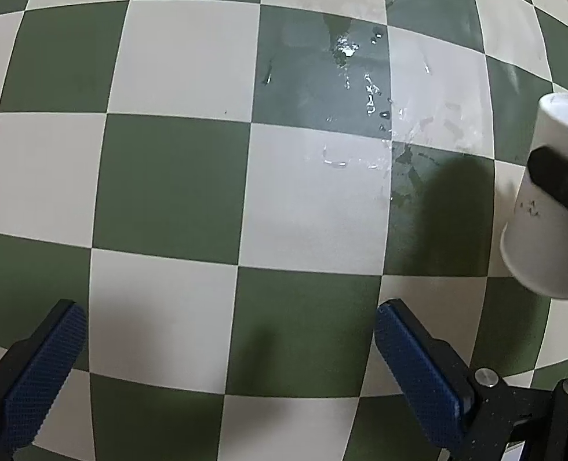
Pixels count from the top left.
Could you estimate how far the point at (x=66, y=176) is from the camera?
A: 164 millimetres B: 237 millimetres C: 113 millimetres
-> A
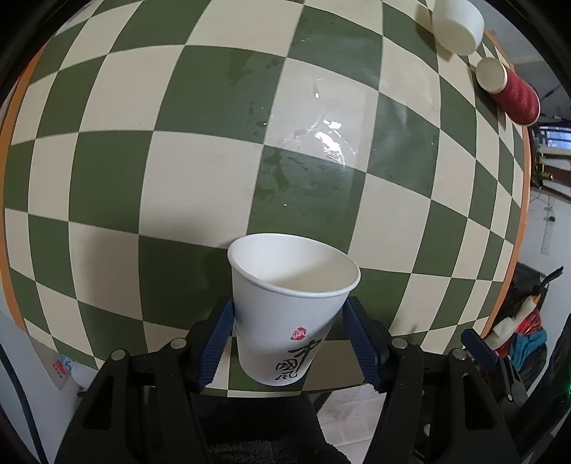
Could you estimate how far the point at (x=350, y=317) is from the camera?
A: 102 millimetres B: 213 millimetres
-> A
